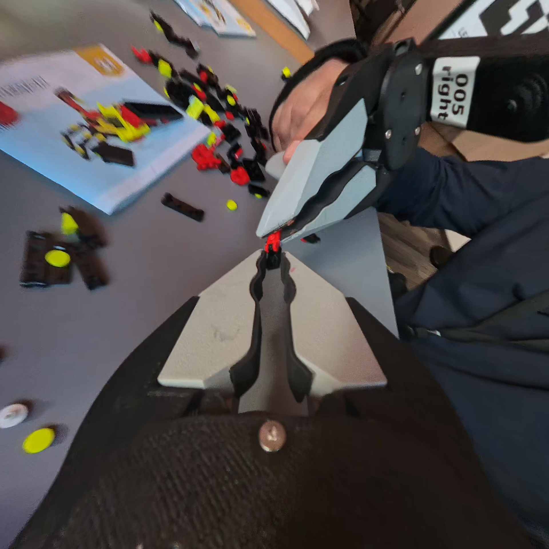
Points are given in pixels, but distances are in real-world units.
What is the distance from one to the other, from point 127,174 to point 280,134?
12.9 centimetres

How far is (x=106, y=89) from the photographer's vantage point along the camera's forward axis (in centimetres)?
17.9

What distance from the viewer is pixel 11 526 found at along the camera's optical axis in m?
0.084

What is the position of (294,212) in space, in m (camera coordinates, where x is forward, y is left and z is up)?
(0.141, -0.013, 0.038)

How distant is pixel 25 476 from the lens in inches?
3.54

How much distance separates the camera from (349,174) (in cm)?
16.2

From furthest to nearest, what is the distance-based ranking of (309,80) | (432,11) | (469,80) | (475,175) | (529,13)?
(432,11)
(529,13)
(475,175)
(309,80)
(469,80)

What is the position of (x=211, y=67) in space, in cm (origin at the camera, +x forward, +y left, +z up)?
(27.3, 7.5, 24.5)

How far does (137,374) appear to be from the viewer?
6.6 centimetres

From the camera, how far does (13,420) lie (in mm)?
91

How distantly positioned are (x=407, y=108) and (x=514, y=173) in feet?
0.999

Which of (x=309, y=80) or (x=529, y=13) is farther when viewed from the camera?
(x=529, y=13)

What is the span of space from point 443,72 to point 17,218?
0.266 meters

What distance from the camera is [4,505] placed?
0.085 meters

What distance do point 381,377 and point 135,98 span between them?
0.857 feet

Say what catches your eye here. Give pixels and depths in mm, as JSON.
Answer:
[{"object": "grey table", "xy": [166, 285], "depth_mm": 147}, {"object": "yellow round tile", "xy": [56, 258], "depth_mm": 117}, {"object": "open instruction booklet", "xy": [74, 124], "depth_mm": 154}, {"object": "yellow disc", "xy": [38, 440], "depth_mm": 93}, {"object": "black bar", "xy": [181, 206], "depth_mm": 171}]

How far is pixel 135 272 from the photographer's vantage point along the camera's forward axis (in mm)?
140
